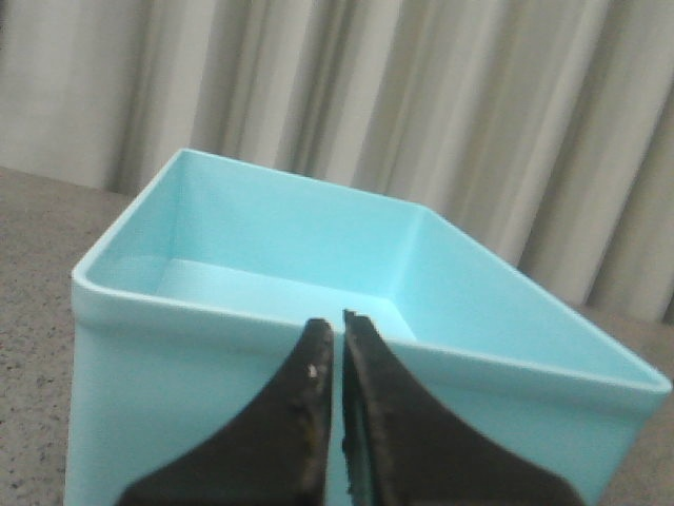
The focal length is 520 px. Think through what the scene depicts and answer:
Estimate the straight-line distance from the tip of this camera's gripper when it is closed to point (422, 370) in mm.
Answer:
87

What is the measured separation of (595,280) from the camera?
74.9 cm

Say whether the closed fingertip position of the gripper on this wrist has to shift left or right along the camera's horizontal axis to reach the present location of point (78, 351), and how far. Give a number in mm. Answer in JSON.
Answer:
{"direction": "left", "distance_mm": 85}

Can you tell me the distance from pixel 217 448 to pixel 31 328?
30.6 cm

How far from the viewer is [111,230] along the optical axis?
216 mm

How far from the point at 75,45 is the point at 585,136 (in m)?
0.65

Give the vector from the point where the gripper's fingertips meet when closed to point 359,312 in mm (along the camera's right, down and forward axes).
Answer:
(20, 38, 343)

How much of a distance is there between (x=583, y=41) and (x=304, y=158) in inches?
14.77

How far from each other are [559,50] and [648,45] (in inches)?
4.88

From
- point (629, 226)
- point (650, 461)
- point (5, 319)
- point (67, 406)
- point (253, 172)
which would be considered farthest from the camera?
point (629, 226)

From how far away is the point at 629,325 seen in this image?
0.71 m

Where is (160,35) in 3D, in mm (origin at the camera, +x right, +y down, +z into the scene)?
(-208, -231, 614)

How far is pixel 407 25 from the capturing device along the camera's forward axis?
628mm

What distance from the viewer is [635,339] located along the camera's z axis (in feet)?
2.15

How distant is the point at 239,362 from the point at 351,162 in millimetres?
496

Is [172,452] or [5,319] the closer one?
[172,452]

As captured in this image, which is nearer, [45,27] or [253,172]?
[253,172]

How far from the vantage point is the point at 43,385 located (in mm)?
268

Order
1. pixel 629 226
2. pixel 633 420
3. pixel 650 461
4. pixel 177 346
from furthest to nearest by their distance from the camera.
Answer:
1. pixel 629 226
2. pixel 650 461
3. pixel 633 420
4. pixel 177 346

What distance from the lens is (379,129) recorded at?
65.1 centimetres

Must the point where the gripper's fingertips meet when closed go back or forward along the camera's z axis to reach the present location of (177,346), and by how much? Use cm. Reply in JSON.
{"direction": "forward", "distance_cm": 5.7}

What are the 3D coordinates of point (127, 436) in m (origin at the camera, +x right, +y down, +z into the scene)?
(-0.073, 0.071, 0.182)

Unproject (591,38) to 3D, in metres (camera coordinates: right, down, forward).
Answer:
(0.314, -0.239, 0.649)

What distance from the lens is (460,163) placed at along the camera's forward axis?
2.208ft

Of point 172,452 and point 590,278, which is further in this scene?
point 590,278

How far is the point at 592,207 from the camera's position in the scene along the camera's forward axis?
72.8cm

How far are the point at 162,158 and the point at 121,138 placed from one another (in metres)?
0.05
